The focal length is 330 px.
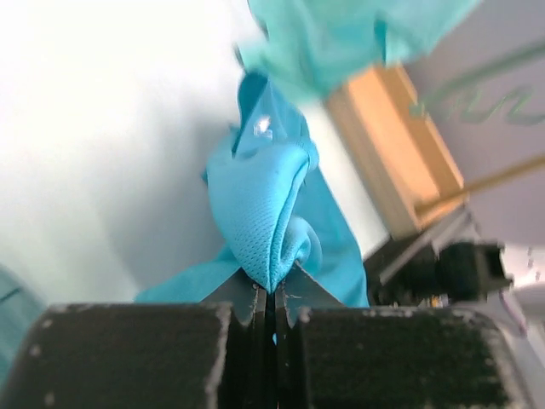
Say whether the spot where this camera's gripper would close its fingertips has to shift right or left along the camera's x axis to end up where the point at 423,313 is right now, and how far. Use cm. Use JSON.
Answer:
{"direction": "right", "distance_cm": 1.7}

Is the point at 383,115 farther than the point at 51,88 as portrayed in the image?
Yes

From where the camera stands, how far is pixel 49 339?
33 mm

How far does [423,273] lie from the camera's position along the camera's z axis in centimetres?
53.7

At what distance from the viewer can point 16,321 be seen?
238 millimetres

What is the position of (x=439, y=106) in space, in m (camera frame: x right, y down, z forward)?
(0.369, -0.225, 0.741)

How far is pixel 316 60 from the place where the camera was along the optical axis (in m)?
0.564

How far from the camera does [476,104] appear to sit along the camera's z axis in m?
0.688

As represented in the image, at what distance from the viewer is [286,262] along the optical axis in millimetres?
110

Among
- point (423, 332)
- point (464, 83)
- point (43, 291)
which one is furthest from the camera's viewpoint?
point (464, 83)

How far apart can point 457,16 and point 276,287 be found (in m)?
0.394

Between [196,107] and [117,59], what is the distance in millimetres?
116

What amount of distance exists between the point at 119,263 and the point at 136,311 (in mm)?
357

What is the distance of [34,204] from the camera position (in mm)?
331

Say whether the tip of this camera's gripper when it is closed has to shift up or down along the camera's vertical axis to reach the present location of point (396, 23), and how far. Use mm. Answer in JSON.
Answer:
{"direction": "up", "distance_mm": 225}

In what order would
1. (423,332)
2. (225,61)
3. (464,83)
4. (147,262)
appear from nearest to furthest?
(423,332), (147,262), (225,61), (464,83)

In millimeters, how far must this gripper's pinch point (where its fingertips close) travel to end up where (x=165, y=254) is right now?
266

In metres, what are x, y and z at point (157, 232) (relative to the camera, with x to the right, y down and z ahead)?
(-0.136, 0.029, 0.386)

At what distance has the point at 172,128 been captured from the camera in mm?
443

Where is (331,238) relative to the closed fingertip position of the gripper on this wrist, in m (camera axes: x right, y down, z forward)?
(0.087, 0.029, 0.357)

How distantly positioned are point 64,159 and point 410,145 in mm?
662

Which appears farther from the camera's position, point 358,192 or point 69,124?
point 358,192

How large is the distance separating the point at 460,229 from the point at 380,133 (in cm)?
28.2

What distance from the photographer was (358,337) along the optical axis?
0.107ft

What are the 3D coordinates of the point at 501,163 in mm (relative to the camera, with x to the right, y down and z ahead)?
(478, -93, 694)

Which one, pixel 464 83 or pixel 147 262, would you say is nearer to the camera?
pixel 147 262

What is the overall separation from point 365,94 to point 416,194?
24.1 centimetres
